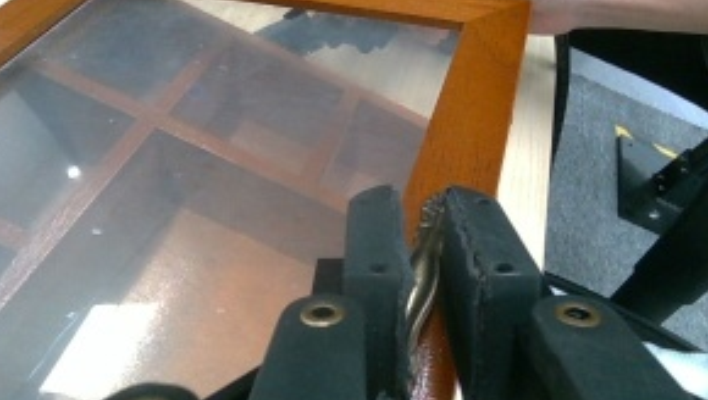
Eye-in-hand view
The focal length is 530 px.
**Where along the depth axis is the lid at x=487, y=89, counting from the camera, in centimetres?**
About 19.0 centimetres

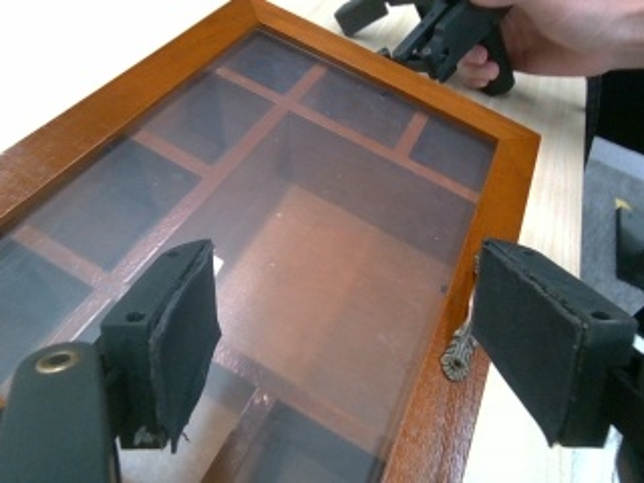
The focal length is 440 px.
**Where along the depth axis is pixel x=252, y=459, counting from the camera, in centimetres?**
About 11.8 centimetres

